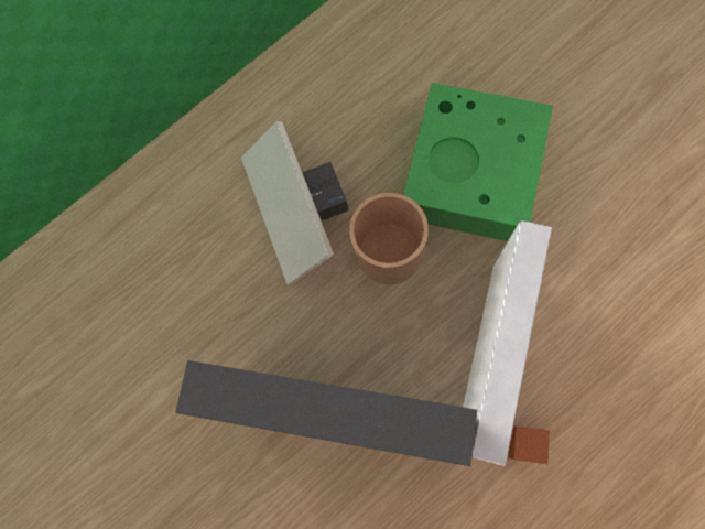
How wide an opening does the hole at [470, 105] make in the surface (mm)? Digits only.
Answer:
10
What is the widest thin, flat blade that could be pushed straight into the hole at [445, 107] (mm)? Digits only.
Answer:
15
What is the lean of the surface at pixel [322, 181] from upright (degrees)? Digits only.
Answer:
90
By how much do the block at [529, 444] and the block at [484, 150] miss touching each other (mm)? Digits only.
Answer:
190
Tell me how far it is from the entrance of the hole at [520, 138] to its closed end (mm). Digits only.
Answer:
5
